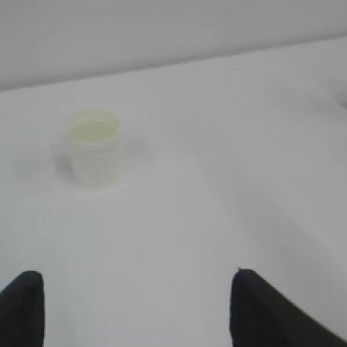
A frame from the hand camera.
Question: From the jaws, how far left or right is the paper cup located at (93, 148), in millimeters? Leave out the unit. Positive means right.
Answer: -47

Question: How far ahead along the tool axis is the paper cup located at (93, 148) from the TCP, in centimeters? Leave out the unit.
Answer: 37

